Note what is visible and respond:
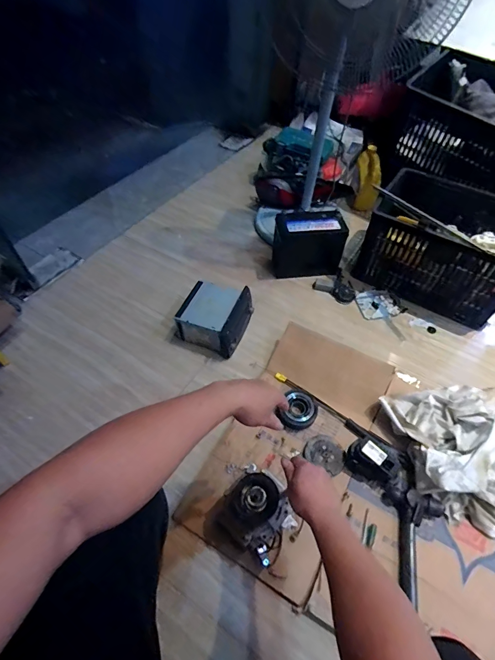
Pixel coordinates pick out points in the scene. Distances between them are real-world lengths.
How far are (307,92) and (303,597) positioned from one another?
2.17 metres

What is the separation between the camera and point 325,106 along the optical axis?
46.83 inches

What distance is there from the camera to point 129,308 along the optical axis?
1.23 meters

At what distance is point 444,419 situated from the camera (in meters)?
0.90

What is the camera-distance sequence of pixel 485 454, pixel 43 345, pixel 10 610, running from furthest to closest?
pixel 43 345, pixel 485 454, pixel 10 610

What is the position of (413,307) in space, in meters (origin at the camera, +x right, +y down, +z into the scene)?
(0.591, -0.080, 1.246)

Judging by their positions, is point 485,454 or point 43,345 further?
point 43,345

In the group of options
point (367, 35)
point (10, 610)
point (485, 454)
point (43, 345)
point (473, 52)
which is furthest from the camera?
point (367, 35)

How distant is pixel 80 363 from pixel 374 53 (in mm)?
1949

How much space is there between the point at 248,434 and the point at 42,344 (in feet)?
2.21

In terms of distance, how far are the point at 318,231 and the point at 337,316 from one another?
300 mm

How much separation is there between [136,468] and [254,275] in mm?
1042

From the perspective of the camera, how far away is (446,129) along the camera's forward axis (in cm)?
131.2

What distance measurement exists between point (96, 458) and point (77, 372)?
0.79 metres

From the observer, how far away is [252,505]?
670mm

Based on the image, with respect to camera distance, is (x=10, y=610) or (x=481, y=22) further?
(x=481, y=22)

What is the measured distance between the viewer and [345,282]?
129.3 centimetres

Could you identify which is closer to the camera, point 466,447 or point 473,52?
point 466,447

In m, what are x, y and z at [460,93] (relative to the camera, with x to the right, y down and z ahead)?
(0.787, -0.873, 1.292)

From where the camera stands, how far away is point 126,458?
0.35 meters

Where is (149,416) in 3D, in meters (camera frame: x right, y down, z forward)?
(-0.112, 0.098, 0.399)

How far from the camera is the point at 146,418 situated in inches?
15.54

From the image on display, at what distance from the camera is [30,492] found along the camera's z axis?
0.30 metres
